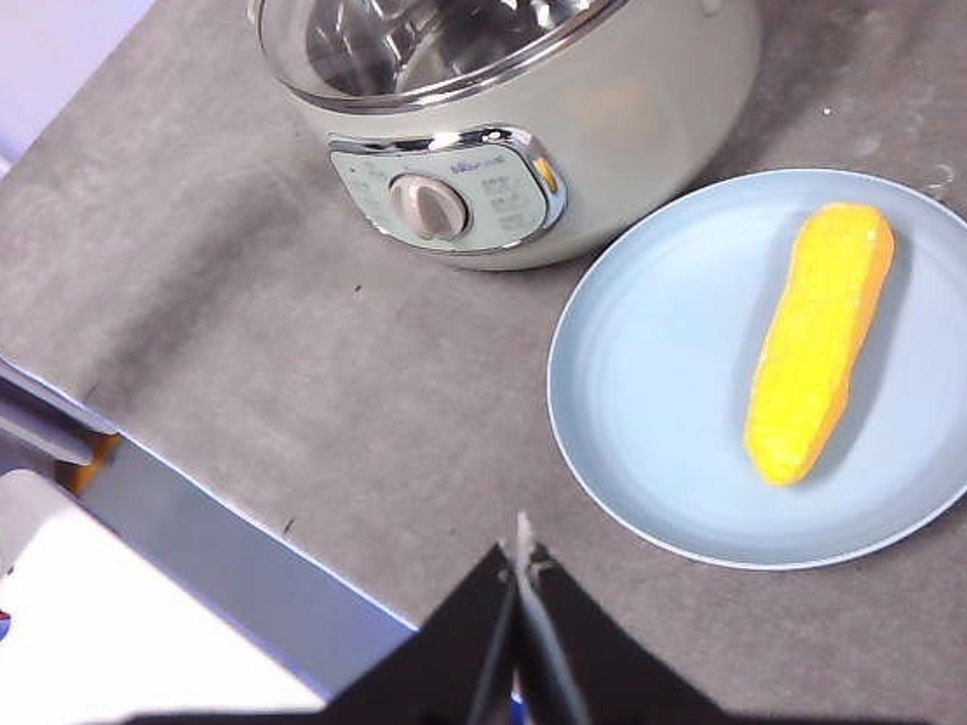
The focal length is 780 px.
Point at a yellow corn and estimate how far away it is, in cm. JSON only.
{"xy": [844, 244], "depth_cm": 33.7}
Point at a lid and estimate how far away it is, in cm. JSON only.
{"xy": [352, 53], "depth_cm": 43.6}
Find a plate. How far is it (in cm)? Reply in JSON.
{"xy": [657, 337], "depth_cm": 39.1}
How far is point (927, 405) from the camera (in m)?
0.328
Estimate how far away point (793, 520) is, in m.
0.325
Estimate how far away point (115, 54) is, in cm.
77.5
